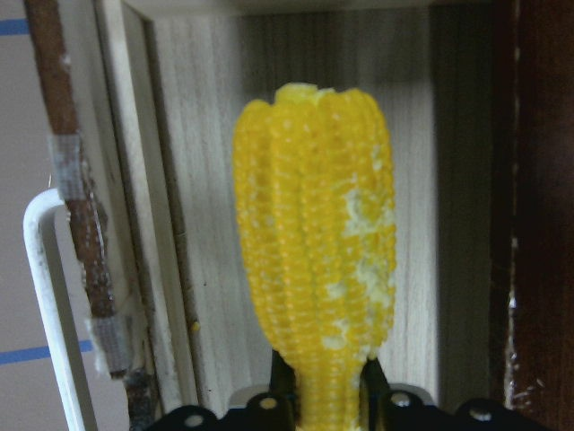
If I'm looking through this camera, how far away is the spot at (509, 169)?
Approx. 138 mm.

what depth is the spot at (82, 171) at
Approx. 132 mm.

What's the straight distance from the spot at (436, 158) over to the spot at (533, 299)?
Approx. 98 mm.

